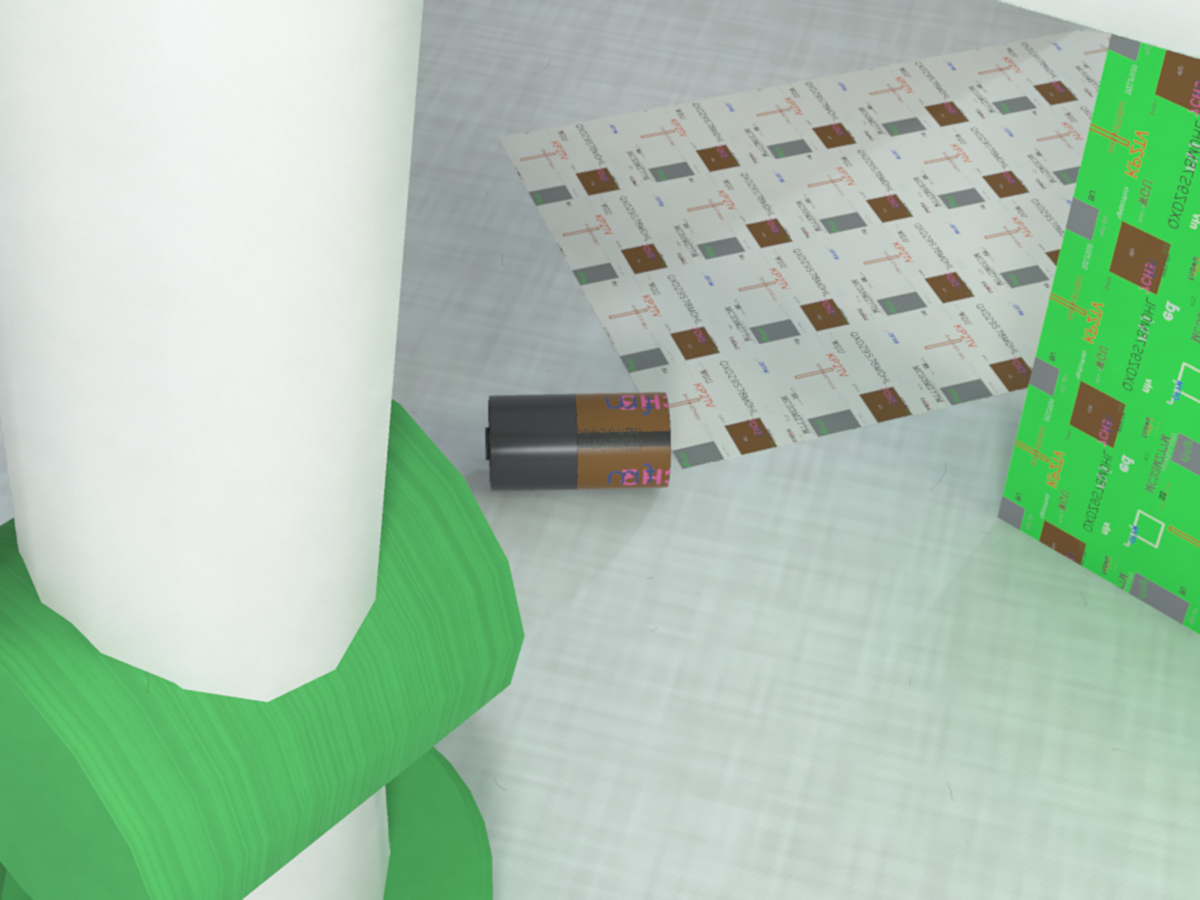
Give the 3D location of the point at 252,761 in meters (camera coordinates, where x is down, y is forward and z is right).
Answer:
(0.066, 0.430, -0.074)

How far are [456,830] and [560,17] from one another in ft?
1.55

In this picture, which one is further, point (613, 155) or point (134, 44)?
point (613, 155)

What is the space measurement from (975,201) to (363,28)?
1.806ft

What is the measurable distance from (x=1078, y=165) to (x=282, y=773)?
0.52 m

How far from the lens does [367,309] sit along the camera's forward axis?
36.4cm

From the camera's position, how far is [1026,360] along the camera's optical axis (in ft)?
2.48

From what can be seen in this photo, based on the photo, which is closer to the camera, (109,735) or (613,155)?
(109,735)

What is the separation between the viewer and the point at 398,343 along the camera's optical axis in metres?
0.75

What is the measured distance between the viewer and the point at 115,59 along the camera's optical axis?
11.76 inches

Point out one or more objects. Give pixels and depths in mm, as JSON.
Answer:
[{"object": "battery", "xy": [578, 441], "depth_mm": 676}]

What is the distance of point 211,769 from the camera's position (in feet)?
1.39

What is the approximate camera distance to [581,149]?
0.84 m

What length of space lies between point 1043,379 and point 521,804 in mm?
214

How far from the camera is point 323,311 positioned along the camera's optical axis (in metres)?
0.35

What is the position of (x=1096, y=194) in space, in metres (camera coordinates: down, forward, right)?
(-0.075, 0.594, 0.146)

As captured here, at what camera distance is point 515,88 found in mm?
876

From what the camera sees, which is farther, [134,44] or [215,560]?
[215,560]
